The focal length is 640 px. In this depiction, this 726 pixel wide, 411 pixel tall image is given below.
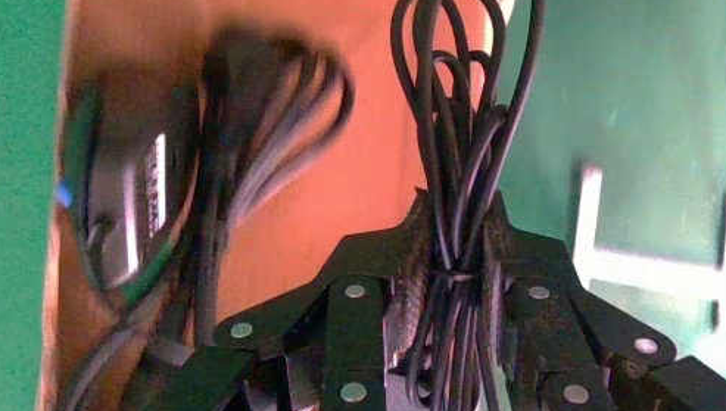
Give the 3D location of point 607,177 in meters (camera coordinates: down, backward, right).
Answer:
(-0.065, -1.456, 0.570)

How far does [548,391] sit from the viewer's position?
0.284 ft

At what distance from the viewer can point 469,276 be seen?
0.139 metres

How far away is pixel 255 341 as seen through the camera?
10.3 centimetres

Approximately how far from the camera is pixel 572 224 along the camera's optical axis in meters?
1.442

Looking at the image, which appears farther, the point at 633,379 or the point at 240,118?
the point at 240,118

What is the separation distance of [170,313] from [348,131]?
4.92 inches

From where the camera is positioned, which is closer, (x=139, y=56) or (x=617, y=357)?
(x=617, y=357)

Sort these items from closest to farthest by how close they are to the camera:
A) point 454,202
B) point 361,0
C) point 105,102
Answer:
point 454,202, point 105,102, point 361,0

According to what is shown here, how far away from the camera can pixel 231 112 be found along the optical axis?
25.4 centimetres

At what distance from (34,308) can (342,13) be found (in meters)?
0.188

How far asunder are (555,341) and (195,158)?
0.191 metres

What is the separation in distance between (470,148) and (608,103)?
141.3 centimetres

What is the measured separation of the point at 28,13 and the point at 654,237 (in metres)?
1.585

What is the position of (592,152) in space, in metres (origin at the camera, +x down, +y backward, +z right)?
(-0.121, -1.426, 0.524)

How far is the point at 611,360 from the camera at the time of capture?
97 mm

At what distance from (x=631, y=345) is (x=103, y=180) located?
0.188m

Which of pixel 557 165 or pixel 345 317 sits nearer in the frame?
pixel 345 317

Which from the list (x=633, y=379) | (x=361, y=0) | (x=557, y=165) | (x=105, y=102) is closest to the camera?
(x=633, y=379)

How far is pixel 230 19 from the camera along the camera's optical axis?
11.24 inches

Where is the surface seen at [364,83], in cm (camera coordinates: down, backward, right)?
(-6.3, -33.0, 0.1)

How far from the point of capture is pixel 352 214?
334 millimetres

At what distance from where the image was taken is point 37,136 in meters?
0.249
